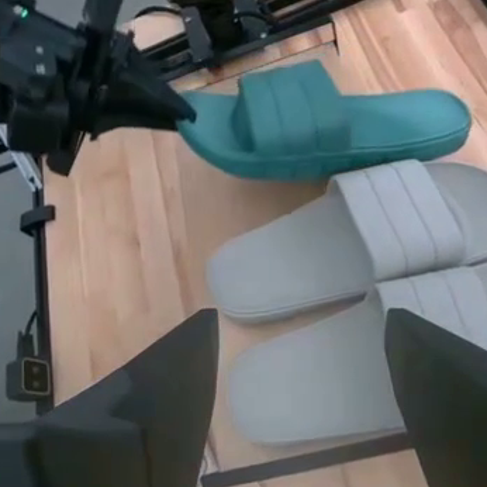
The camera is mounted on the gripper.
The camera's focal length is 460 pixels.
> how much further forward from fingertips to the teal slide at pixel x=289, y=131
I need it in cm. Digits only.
27.5
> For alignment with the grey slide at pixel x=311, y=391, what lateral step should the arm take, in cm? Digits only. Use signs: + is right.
2.4
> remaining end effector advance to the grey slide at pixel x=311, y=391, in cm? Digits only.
18.1
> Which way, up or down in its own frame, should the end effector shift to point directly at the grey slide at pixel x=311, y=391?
down
